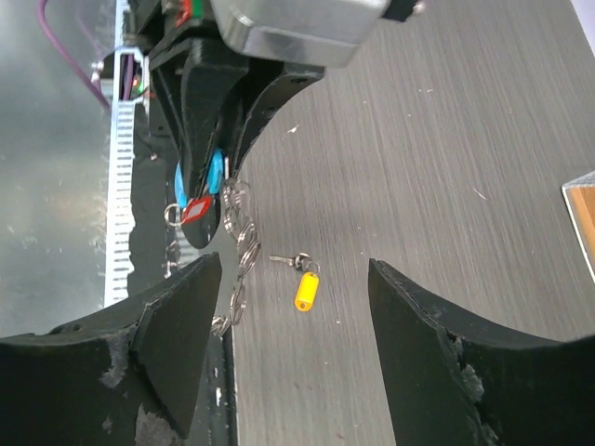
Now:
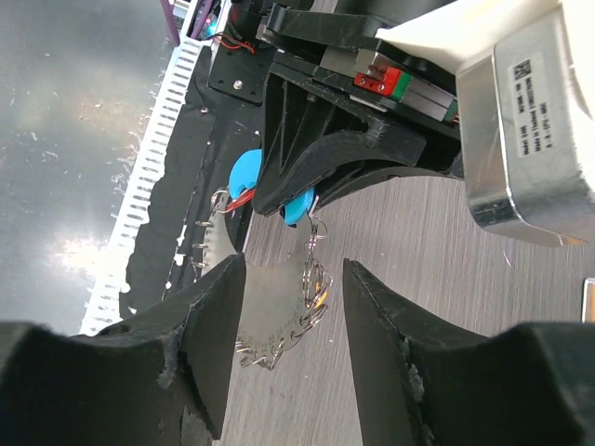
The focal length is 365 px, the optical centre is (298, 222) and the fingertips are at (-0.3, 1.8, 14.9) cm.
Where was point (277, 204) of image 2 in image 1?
[199, 180]
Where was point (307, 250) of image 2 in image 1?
[228, 207]
